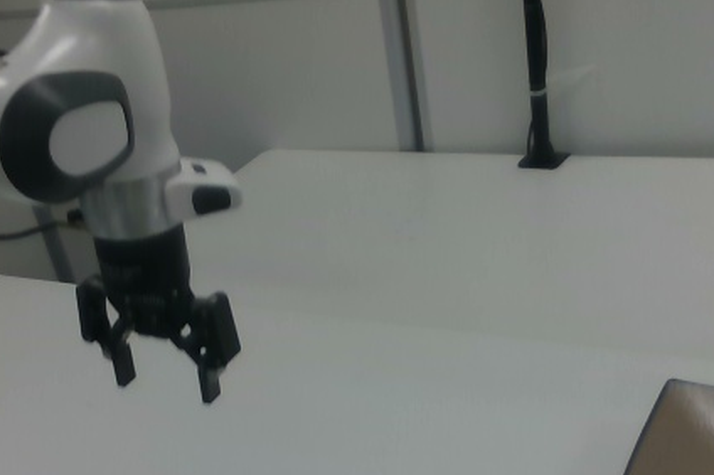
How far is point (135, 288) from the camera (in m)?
0.840
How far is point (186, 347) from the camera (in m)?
0.876
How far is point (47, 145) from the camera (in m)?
0.690
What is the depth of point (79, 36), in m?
0.720
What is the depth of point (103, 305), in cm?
92.3
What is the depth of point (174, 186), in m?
0.806
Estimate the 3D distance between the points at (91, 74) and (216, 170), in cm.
14.9
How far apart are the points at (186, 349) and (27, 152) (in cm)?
24.4
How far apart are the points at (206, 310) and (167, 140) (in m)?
0.141
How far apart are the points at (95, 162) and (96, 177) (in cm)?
1.6
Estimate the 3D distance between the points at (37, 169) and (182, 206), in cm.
14.7
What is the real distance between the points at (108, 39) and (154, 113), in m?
0.066
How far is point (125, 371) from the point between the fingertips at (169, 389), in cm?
4.6
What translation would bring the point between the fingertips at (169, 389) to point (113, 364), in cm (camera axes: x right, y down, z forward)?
-5.1, -2.3, -0.1
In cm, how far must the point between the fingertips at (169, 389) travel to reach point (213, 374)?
6.4
